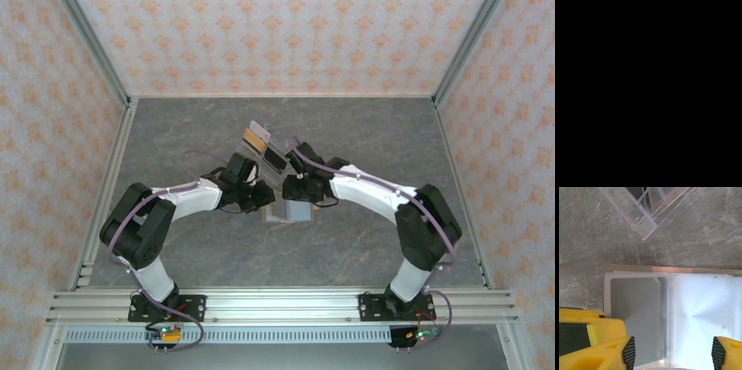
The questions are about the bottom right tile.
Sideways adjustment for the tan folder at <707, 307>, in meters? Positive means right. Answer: 0.032
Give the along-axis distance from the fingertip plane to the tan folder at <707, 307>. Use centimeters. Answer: 6.8
